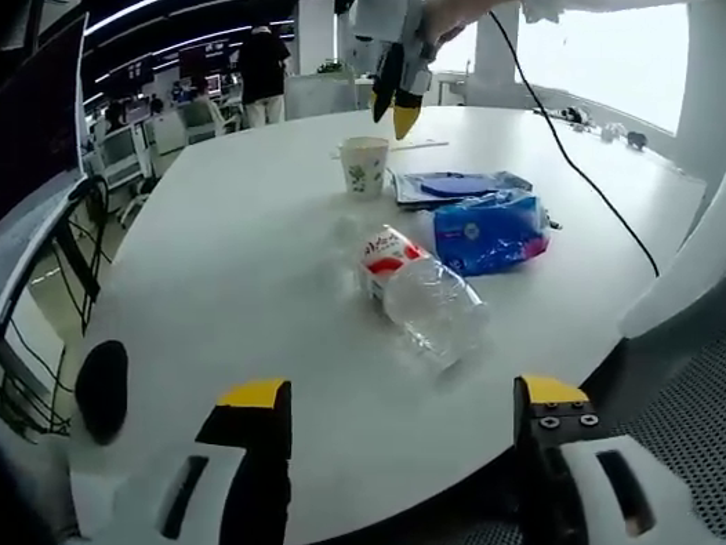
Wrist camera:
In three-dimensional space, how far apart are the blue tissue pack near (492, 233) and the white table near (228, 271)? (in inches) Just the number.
11.8
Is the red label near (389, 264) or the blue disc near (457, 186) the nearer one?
red label
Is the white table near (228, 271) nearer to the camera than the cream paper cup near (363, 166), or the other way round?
white table
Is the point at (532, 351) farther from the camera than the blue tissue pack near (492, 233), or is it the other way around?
blue tissue pack near (492, 233)
